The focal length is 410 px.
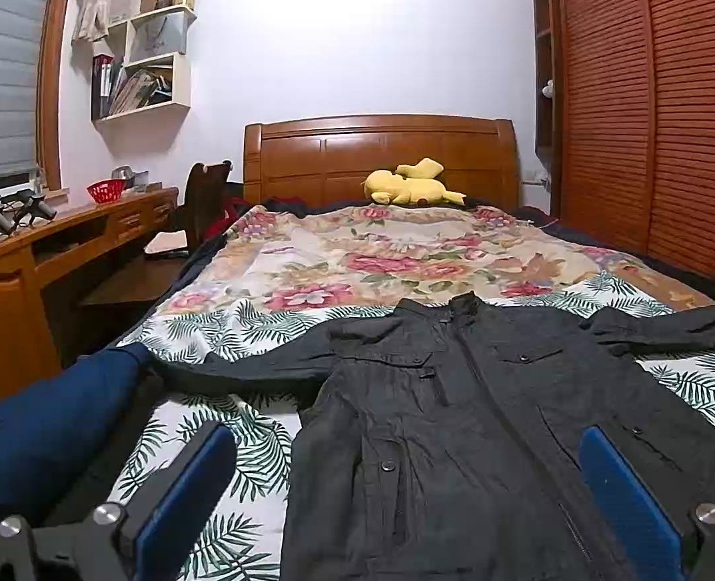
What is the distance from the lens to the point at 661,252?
42.78 inches

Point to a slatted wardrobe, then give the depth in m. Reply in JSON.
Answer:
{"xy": [714, 84], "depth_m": 0.715}

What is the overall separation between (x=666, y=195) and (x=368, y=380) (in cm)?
116.9

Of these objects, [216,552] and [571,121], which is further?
[571,121]

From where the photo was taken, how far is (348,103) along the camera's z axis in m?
2.104

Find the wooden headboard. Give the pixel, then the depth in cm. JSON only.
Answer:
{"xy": [380, 151], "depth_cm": 207.6}

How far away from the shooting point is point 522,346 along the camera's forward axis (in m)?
0.657

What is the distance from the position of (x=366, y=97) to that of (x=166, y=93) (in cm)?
110.5

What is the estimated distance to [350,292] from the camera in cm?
100.9

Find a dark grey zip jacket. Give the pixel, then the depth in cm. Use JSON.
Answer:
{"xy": [454, 464], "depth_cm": 38.8}

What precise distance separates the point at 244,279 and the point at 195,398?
2.178 ft

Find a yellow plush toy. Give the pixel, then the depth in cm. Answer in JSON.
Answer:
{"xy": [410, 182], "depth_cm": 196.1}

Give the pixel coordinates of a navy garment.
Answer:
[34, 431]

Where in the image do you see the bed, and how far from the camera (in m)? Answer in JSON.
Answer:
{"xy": [227, 571], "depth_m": 0.277}

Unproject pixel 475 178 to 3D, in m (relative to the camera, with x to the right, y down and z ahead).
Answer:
(0.631, -0.619, 2.115)

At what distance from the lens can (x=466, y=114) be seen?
83.88 inches

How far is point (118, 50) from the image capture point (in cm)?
176.2

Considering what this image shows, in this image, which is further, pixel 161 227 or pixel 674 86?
pixel 161 227

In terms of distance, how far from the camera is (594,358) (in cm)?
57.6

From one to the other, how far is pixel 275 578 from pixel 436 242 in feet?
4.457

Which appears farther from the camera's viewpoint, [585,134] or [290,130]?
[290,130]

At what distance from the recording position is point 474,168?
2.108m

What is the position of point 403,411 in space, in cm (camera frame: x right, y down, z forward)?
(5.7, 15.6, 51.0)
